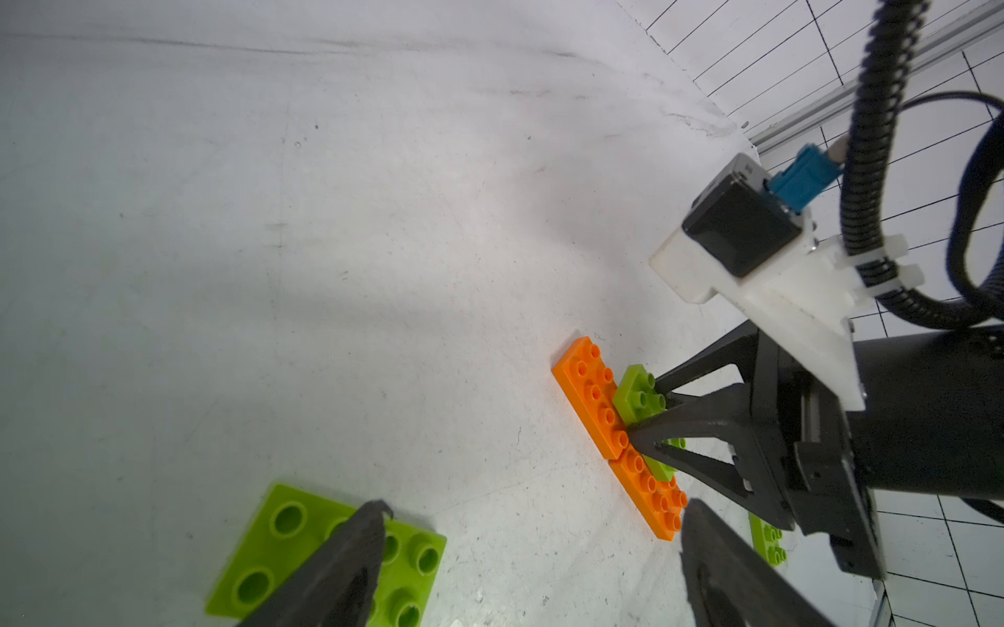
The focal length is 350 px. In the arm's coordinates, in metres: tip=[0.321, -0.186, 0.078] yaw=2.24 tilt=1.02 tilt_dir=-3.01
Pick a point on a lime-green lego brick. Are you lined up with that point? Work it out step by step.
Lime-green lego brick: at (298, 519)
Where the gripper would land if it went straight down: (415, 493)
Error right in the image: about -0.042 m
Error up in the image: about -0.003 m
Image right, in the arm's axes = (cos(yaw), sin(yaw)) = (cos(2.24), sin(2.24)) = (-0.620, 0.784)
Image up, in the arm's axes = (-sin(yaw), cos(yaw)) = (-0.784, -0.620)
Move = error right * image right + error up * image up = -0.042 * (-0.620, 0.784) + (-0.003) * (-0.784, -0.620) = (0.028, -0.031) m
Target = tip + move = (0.321, -0.186) + (0.028, -0.031) = (0.349, -0.217) m
Distance to move = sqrt(0.028^2 + (-0.031)^2) = 0.042 m
Lined up (within 0.02 m)? 0.042 >= 0.02, so no
